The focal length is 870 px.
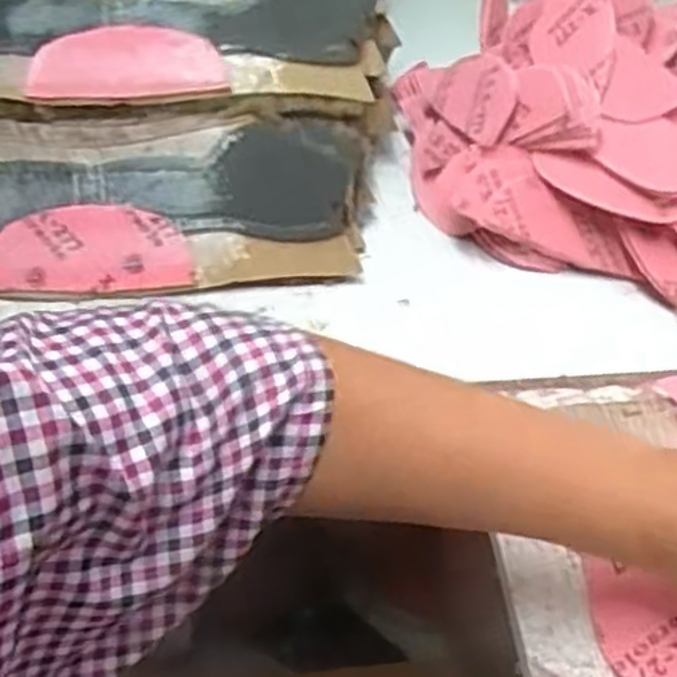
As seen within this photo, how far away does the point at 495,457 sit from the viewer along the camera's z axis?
0.361 m

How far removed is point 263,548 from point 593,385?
77.6 centimetres

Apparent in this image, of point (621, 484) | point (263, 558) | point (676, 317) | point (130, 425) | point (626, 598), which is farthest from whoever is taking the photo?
point (263, 558)

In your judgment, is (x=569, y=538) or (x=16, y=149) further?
(x=16, y=149)

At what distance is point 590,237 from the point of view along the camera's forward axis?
2.033ft

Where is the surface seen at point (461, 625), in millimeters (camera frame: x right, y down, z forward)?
(176, 412, 1209)

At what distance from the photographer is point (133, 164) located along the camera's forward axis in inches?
24.68

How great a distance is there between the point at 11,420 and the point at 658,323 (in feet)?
1.476

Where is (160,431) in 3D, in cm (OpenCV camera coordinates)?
(-6.3, 3.4, 31.9)

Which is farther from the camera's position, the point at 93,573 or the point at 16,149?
the point at 16,149

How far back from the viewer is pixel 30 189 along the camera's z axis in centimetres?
62.1

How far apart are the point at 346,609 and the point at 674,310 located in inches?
31.04

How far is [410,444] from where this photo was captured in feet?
1.186

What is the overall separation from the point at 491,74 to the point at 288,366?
409mm

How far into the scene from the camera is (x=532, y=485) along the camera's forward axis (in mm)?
359

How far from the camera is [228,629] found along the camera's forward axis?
3.892 feet

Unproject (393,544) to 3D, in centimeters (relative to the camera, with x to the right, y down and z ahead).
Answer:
(8.0, 30.1, 124.4)

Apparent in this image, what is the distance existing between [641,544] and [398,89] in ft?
1.963

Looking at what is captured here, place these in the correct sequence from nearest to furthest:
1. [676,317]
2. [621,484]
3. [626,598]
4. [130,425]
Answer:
1. [130,425]
2. [621,484]
3. [626,598]
4. [676,317]

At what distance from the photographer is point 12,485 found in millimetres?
272

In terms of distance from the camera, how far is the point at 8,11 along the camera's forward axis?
2.186 ft

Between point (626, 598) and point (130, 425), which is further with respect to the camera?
point (626, 598)

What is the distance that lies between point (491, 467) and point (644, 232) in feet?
1.003
